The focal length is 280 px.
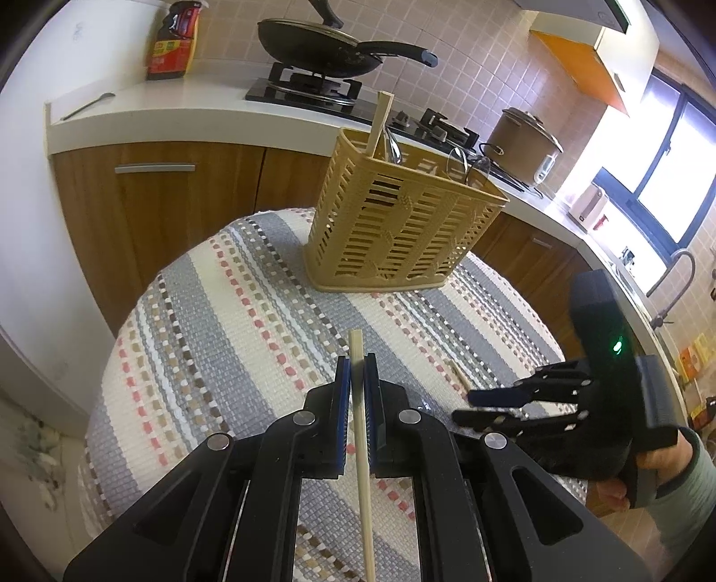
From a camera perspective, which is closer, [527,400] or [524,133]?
[527,400]

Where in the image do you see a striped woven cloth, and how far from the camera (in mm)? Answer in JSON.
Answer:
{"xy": [233, 314], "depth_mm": 226}

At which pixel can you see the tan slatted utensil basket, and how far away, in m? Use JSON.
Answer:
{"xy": [403, 228], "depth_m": 0.241}

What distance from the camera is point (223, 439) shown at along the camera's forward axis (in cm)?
6.4

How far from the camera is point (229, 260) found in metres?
0.262

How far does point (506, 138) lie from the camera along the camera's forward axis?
2.505 feet

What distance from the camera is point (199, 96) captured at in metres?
0.302

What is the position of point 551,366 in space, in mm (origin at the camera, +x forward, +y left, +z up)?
(200, -177, -64)

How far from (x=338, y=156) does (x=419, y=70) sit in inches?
35.83

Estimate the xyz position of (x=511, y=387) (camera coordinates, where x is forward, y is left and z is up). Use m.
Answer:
(0.200, -0.132, -0.078)

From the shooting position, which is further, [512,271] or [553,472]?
[512,271]

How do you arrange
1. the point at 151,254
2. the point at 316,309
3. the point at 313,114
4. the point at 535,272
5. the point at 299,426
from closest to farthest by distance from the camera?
the point at 299,426 < the point at 316,309 < the point at 313,114 < the point at 151,254 < the point at 535,272

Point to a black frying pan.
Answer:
[331, 52]

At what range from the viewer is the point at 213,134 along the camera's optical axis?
11.51 inches

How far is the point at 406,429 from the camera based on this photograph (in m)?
0.076

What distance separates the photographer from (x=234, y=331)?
8.52 inches

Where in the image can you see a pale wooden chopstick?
[363, 448]

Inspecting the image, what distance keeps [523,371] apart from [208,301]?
1.237 ft

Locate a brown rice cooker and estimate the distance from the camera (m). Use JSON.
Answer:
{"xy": [524, 143], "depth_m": 0.723}

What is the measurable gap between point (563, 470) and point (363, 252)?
0.237 m

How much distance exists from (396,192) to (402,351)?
0.490ft

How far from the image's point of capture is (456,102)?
852mm
